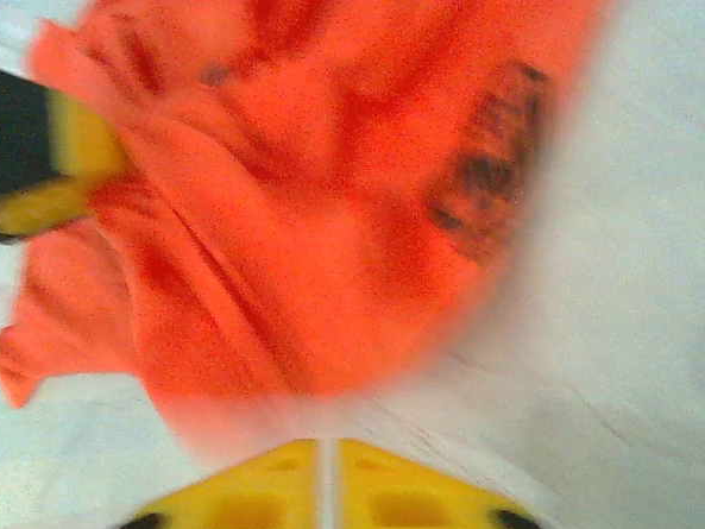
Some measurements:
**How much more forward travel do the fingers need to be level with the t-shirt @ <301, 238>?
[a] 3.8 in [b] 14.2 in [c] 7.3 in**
a

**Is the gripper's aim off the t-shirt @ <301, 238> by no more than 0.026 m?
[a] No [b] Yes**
b

